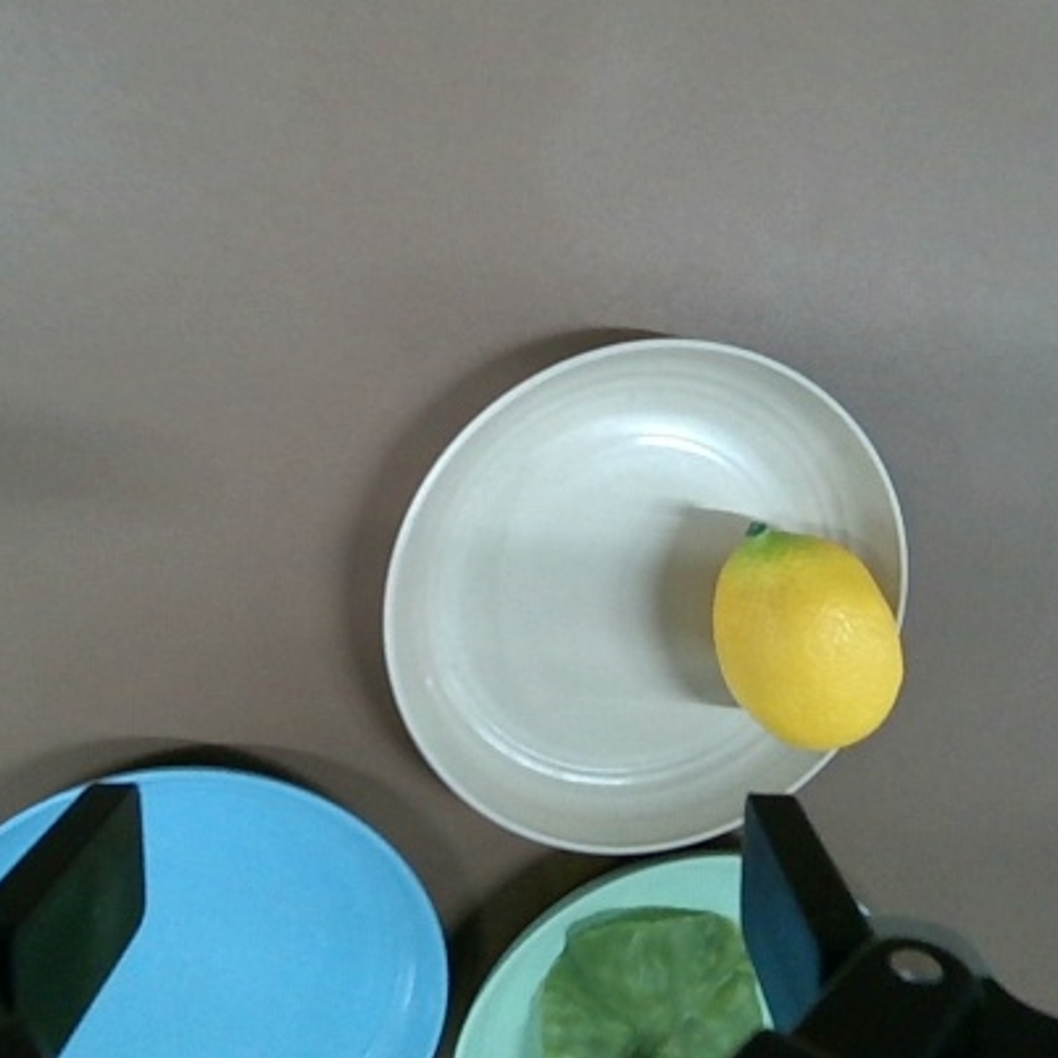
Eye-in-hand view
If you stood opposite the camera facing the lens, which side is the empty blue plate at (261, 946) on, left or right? right
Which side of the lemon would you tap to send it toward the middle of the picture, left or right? right
